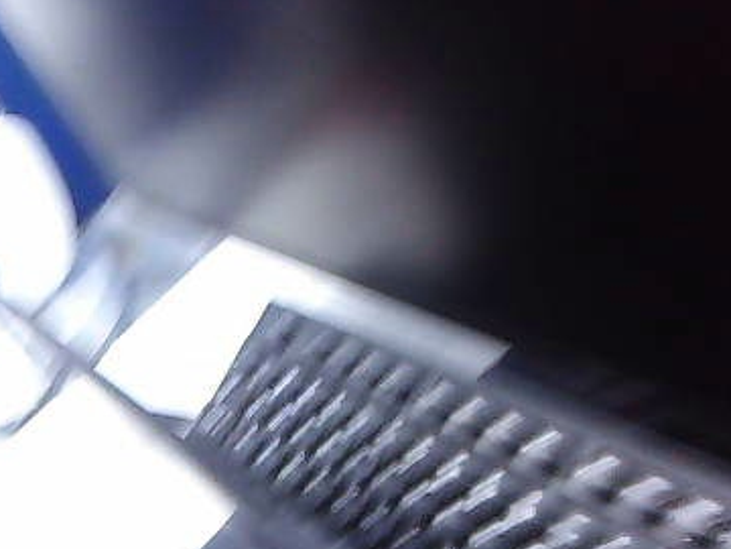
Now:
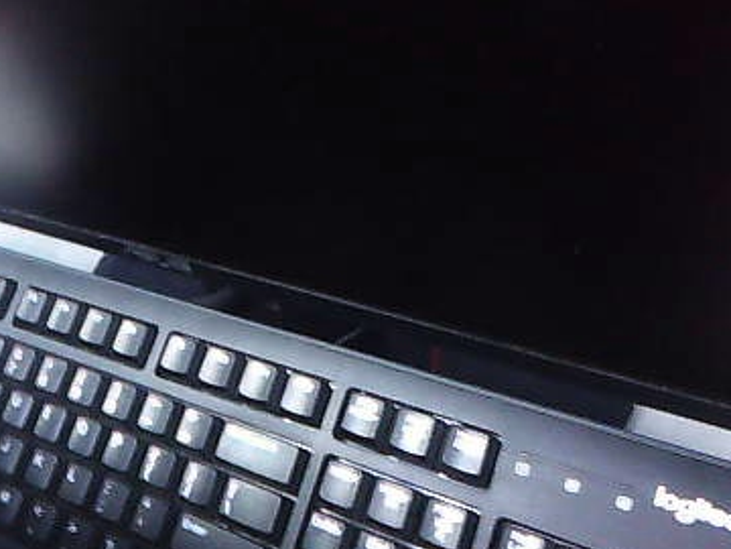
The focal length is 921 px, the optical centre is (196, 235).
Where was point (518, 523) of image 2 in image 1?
out of view
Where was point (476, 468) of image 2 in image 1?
out of view
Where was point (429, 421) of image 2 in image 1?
out of view
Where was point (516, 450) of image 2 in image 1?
out of view
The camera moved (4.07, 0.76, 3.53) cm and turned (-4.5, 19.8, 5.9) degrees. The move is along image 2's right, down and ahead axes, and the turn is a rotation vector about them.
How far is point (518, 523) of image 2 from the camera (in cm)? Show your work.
Same point in image 1: out of view, so can't triangulate
Estimated depth: about 30.9 cm
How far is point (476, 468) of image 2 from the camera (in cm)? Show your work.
Same point in image 1: out of view, so can't triangulate
Estimated depth: about 32.0 cm
